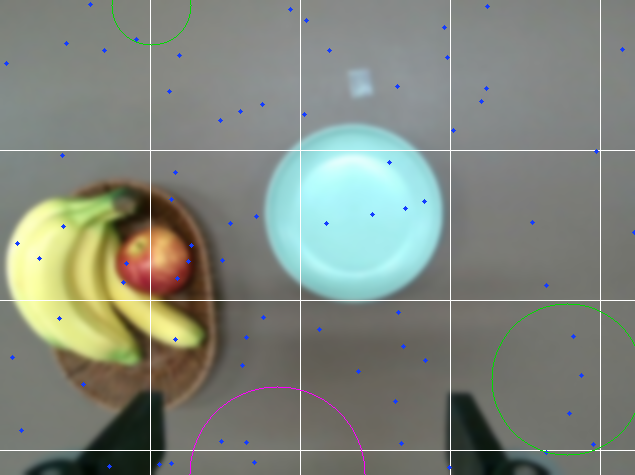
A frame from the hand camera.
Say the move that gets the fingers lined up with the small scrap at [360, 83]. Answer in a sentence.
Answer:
Lining up the fingers on the small scrap at [360, 83] means moving them 1.4 in right and 7.3 in up.
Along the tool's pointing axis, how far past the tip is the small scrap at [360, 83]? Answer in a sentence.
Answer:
Projected onto the approach axis, the distance from the fingertips to the small scrap at [360, 83] comes to 15.6 in.
